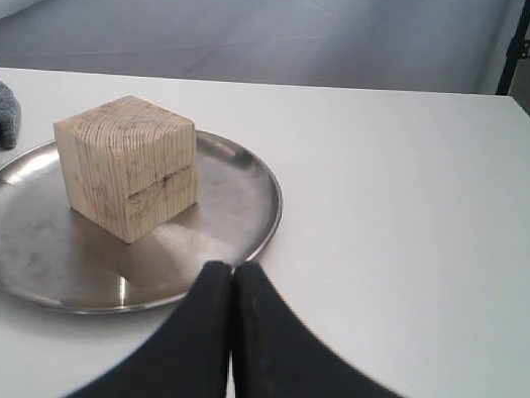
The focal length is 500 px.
(1) i wonder if the cube is wider than 20 centimeters
Return a boolean.
Solution: false
(2) Estimate how far the cube at pixel [127, 151] lies from the plate at pixel [32, 246] in the physical scene. In cm, please. Reply in plain English.
Solution: Somewhere around 11 centimeters.
(3) What's the distance to the cube from the camera position? In cm, please. Reply in plain English.
Solution: Estimated at 36 centimeters.
